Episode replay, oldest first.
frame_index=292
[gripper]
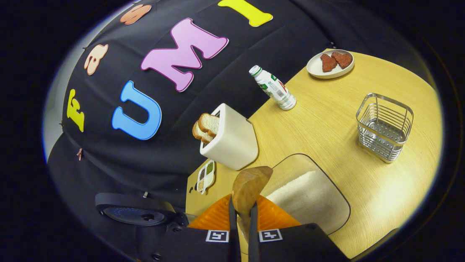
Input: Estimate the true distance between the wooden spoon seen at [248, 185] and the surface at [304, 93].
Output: It comes to 46.6 cm.
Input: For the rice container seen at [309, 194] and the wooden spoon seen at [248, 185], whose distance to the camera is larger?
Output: My answer is the rice container.
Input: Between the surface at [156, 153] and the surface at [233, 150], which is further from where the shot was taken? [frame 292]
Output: The more distant is the surface at [156, 153].
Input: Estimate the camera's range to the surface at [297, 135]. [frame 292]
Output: Around 35.7 cm.
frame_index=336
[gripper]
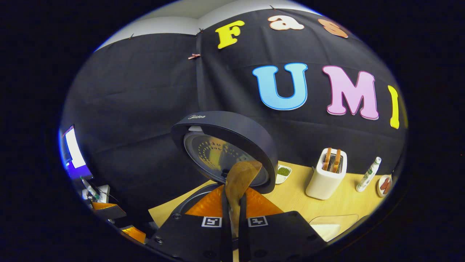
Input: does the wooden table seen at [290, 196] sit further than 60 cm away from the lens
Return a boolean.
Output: False
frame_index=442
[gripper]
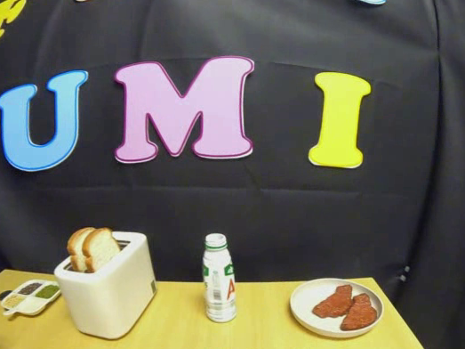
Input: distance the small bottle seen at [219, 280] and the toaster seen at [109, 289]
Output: It comes to 20.8 cm.
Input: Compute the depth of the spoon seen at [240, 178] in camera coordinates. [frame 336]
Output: Roughly 10.8 cm from the viewpoint.
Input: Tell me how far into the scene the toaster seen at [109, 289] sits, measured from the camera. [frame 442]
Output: 43.3 cm, roughly.
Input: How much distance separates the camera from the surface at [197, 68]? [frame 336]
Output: Somewhere near 79.2 cm.
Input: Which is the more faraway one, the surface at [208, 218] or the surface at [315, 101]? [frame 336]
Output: It's the surface at [315, 101].
